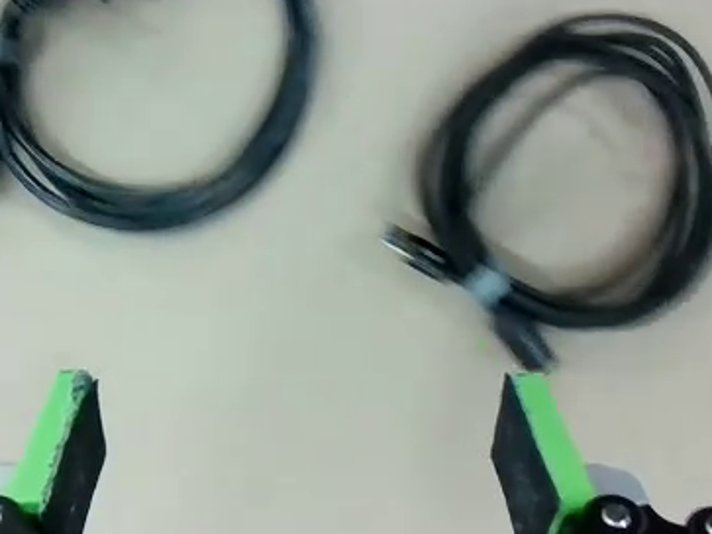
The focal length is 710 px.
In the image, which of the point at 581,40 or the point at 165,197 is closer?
the point at 581,40

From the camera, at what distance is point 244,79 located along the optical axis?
0.983ft

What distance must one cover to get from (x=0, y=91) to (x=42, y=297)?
101mm

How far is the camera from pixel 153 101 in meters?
0.302

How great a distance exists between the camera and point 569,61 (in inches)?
11.56

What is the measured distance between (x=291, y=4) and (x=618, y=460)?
0.259 metres

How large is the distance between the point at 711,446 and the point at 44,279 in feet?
1.109

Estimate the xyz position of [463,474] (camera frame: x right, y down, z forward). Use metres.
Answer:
(0.052, 0.098, 0.325)

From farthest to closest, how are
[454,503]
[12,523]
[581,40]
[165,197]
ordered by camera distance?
[454,503], [165,197], [581,40], [12,523]

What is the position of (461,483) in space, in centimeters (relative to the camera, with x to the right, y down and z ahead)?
(5.1, 10.3, 32.6)

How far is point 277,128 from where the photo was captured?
11.59 inches

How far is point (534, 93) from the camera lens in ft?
0.974

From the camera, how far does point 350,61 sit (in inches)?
11.69

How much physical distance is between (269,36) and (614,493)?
0.814ft

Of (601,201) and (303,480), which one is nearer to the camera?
(601,201)

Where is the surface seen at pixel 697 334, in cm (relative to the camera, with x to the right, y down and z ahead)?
(16.2, 3.4, 31.1)

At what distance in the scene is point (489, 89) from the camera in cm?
28.2

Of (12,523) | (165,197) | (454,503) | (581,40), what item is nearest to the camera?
(12,523)

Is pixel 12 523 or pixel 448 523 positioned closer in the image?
pixel 12 523

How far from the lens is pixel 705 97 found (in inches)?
11.56

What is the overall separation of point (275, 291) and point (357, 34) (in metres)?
0.118

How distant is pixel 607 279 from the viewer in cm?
30.8

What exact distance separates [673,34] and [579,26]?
0.043m
